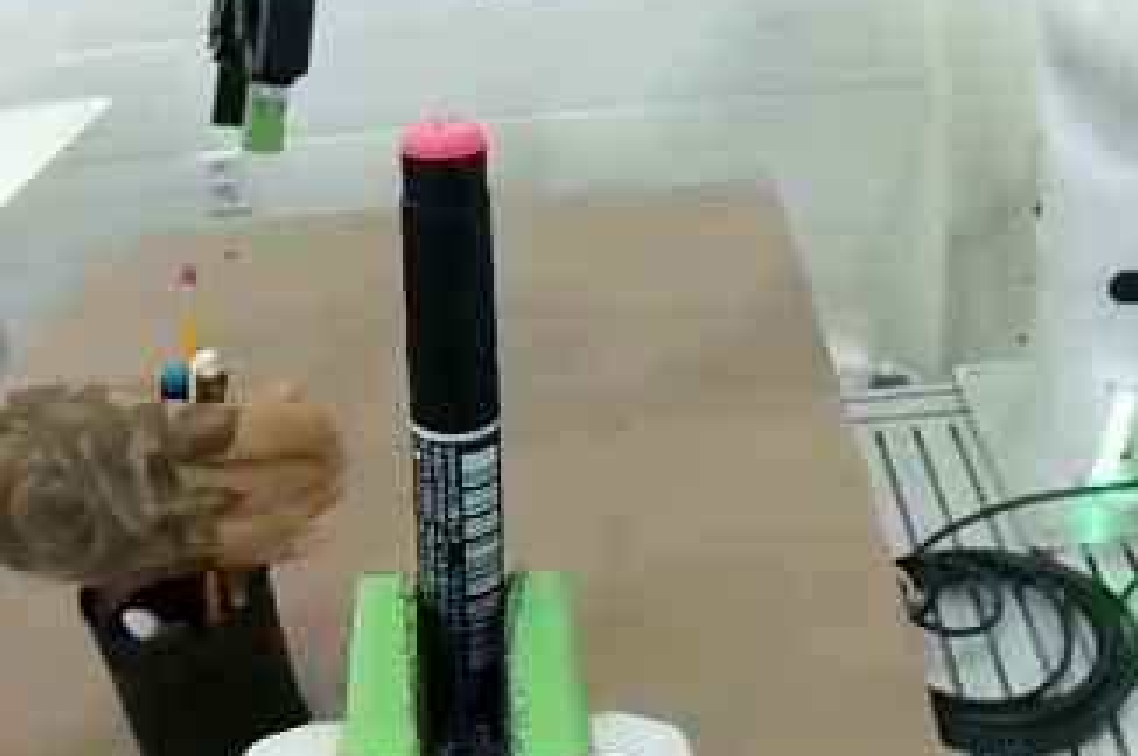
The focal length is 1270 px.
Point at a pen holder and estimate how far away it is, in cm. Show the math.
Pixel: (204, 691)
Opposite edges: (123, 703), (287, 655)
Size in pixels = sqrt((287 - 123)**2 + (703 - 655)**2) = 171 px
Physical size ~ 7.2 cm
Distance = focal length * physical size / size in pixels = 1270 * 7.2 / 171 = 53.5 cm
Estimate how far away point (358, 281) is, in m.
0.971
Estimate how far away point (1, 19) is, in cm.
201.6
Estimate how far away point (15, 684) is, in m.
0.614
